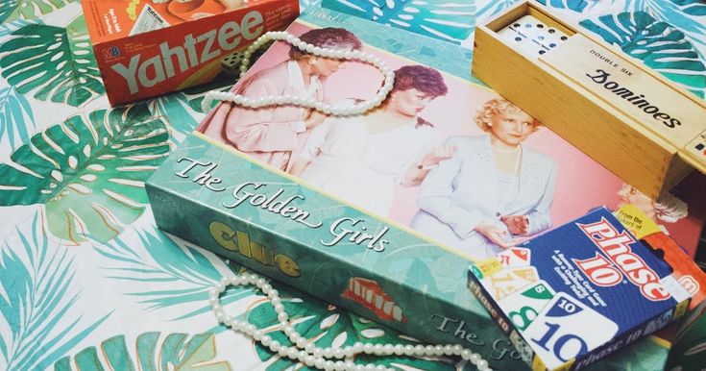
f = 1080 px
Guess how far the white domino with black dots at (x=531, y=37) is from the lens. Measure in mm. No need to be exact.
=> The camera is 799 mm from the white domino with black dots at (x=531, y=37).
What is the depth value of the pearl necklace at (x=305, y=100), in mm? No need to be exact.
=> 800 mm or so.
Measure how far the white domino with black dots at (x=531, y=37) and the pearl necklace at (x=305, y=100) are from each other. Measure in mm. No need to be exact.
=> Roughly 173 mm.
How far would I have to move to get from point (x=617, y=137) to point (x=523, y=303) in a straight line, in mm? No need to be exact.
=> That's roughly 148 mm.
What's the spatial distance between point (x=17, y=52) and point (x=561, y=89), in mm? No need to be exact.
=> About 449 mm apart.
